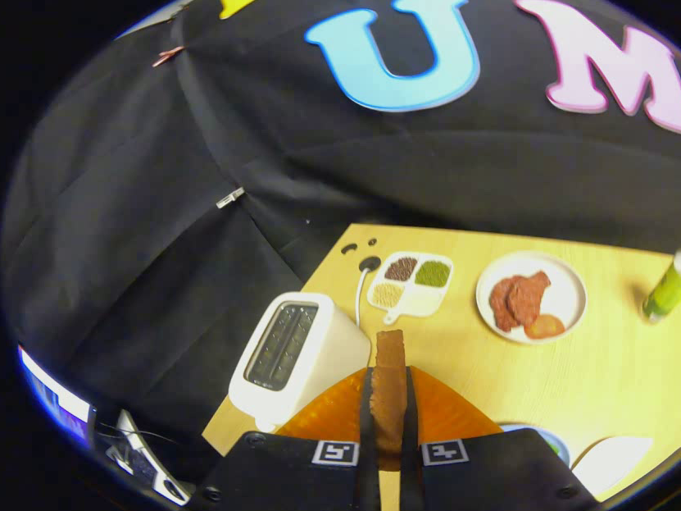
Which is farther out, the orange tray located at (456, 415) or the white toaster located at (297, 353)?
Looks like the white toaster.
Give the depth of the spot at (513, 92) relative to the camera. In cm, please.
Looks like 31.1 cm.
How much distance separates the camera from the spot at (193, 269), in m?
About 0.772 m.
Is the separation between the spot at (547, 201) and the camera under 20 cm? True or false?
False
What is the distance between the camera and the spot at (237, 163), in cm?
Maybe 80.3 cm.
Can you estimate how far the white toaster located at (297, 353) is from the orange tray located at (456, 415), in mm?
Estimated: 263 mm.
